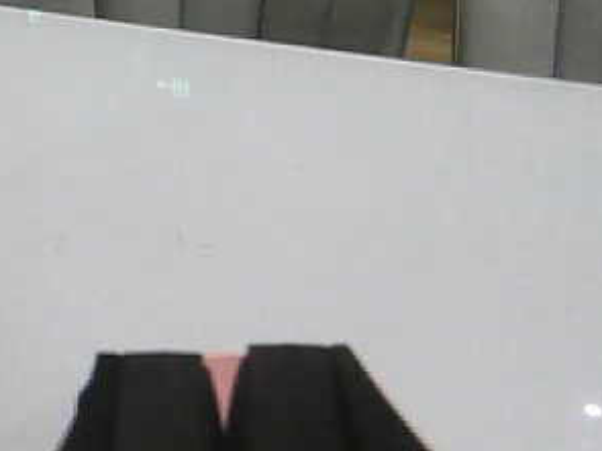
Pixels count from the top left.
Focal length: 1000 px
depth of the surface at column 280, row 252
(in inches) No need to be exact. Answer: That's 24 in.
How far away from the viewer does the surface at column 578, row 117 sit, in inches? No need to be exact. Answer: Depth: 33 in.
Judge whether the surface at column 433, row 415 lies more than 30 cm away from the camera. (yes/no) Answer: Yes.
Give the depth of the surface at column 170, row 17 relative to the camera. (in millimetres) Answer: 1459 mm from the camera.
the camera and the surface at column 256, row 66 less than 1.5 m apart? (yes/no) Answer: Yes.
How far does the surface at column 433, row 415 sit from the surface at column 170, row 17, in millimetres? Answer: About 1075 mm.
